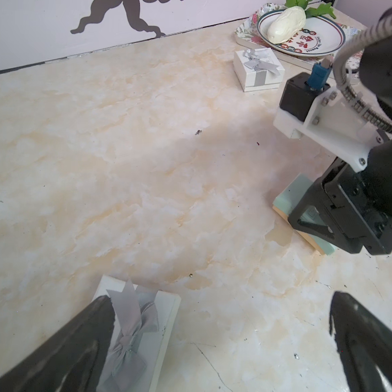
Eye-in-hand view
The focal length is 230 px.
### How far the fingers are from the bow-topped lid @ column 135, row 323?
Close to 13.2 centimeters.

